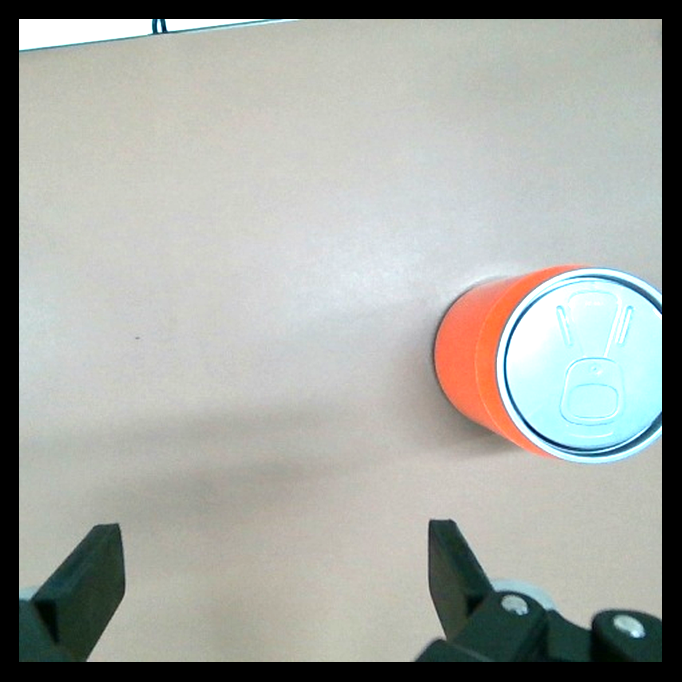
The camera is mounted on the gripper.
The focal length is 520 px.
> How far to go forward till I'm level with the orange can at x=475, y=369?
around 12.5 inches
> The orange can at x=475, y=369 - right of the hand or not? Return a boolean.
true
